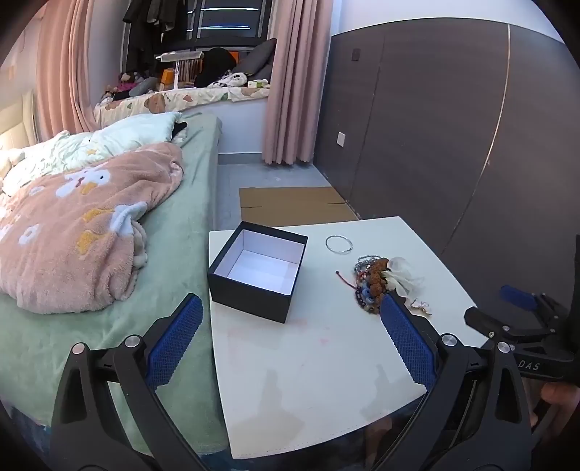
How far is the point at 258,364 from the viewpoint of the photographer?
0.225 meters

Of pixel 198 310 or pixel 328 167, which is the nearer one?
pixel 198 310

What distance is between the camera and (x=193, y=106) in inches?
55.14

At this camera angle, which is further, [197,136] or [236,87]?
[236,87]

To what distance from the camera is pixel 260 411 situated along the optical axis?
0.179 meters

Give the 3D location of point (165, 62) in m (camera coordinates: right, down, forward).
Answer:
(-1.062, -1.450, 1.250)

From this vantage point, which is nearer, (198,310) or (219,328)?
(198,310)

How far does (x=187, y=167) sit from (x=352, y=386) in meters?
0.703

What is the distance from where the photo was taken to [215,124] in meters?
1.169

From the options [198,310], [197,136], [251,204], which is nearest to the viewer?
[198,310]

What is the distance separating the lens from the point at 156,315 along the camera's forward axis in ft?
0.821

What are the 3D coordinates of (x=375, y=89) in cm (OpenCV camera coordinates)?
(47.5, -79.8, 99.0)

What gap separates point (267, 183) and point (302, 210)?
0.408 metres

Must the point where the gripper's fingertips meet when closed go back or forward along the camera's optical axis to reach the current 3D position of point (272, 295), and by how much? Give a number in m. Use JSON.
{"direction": "forward", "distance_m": 0.114}

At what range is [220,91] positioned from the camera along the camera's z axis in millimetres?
1403

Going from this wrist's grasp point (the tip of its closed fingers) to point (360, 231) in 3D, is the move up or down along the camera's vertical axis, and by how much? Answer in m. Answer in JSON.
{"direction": "up", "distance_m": 0.038}

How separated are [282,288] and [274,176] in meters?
1.450

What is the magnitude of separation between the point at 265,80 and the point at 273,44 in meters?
0.491

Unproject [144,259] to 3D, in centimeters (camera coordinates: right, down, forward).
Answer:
(-24.6, 4.5, 31.8)

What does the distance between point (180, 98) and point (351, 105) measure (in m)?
1.254

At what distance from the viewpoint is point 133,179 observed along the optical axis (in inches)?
16.68

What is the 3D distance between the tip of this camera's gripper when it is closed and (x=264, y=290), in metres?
0.120

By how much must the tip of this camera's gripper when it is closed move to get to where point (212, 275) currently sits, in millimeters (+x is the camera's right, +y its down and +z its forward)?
(-93, 17, 123)

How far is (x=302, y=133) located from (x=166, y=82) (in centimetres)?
123.6

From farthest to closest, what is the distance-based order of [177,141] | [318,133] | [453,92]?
[318,133] → [177,141] → [453,92]

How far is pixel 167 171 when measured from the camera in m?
0.537

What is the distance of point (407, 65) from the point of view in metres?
0.715
